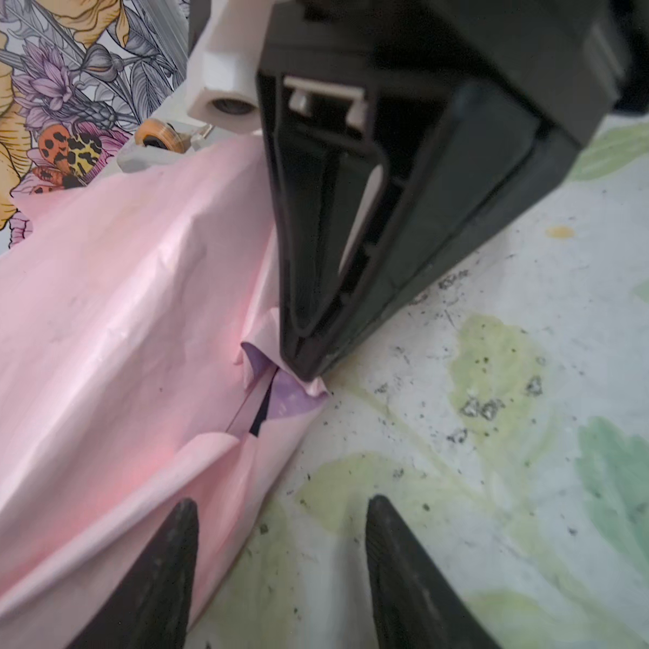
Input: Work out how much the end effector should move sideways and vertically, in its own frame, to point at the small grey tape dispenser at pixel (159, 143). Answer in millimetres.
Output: It's 100 millimetres left and 69 millimetres up in the gripper's frame.
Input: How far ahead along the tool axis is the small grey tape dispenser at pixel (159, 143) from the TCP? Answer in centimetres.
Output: Roughly 27.5 centimetres ahead of the tips.
